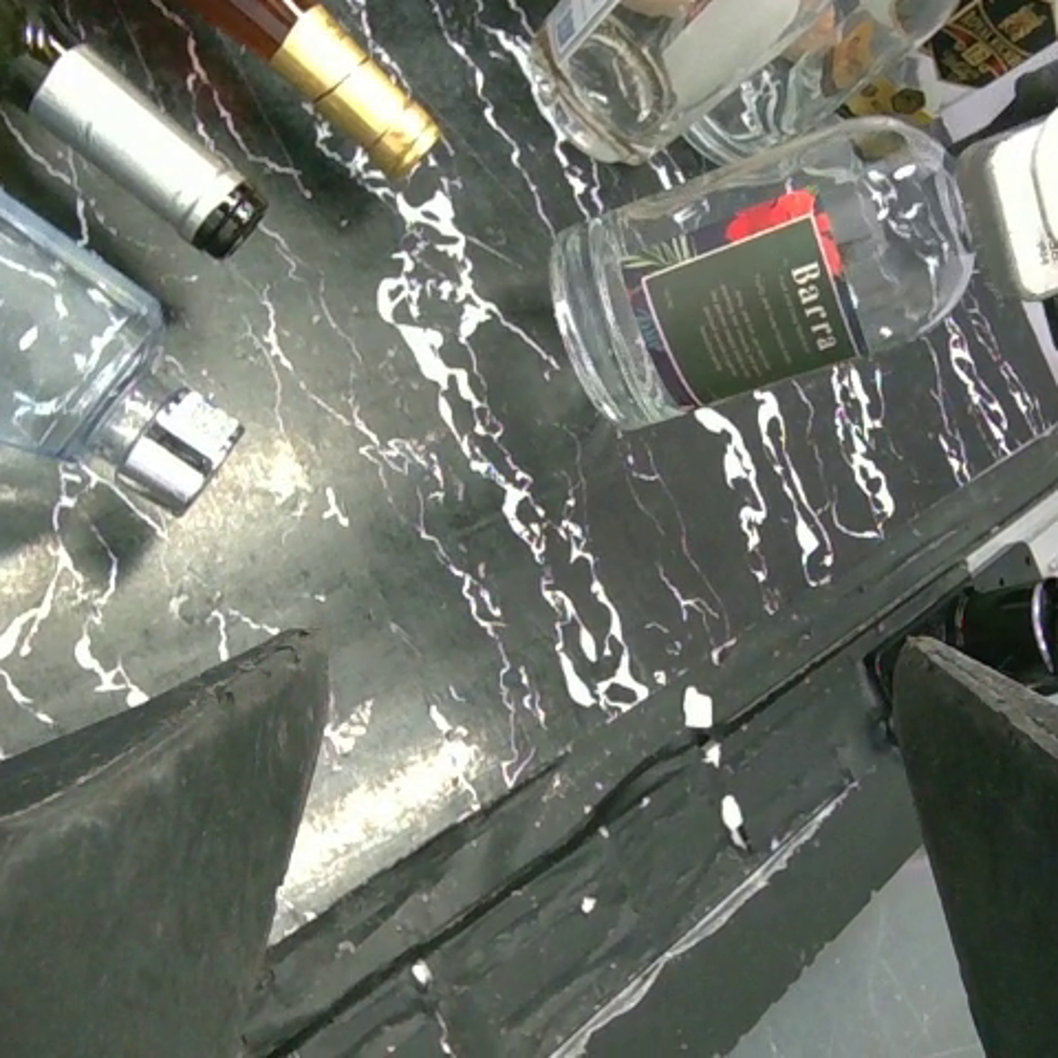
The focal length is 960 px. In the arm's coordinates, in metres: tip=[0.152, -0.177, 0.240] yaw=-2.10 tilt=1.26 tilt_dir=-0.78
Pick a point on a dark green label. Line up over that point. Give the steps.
Dark green label: pixel (739, 292)
Going straight down, the gripper lands at: (205, 747)
Offset right in the image ≈ 0.135 m
Offset up in the image ≈ 0.162 m
Image right, in the arm's axes = (cos(yaw), sin(yaw)) = (cos(-2.10), sin(-2.10)) = (-0.505, -0.863)
Image up, in the arm's axes = (-sin(yaw), cos(yaw)) = (0.863, -0.505)
Move = offset right × image right + offset up × image up = 0.135 × (-0.505, -0.863) + 0.162 × (0.863, -0.505) = (0.072, -0.198) m
New position = tip + move = (0.152, -0.177) + (0.072, -0.198) = (0.224, -0.375) m
Length of the move = √(0.072² + (-0.198)²) = 0.211 m
Lined up before the move (within 0.02 m)? 0.211 ≥ 0.02, so no
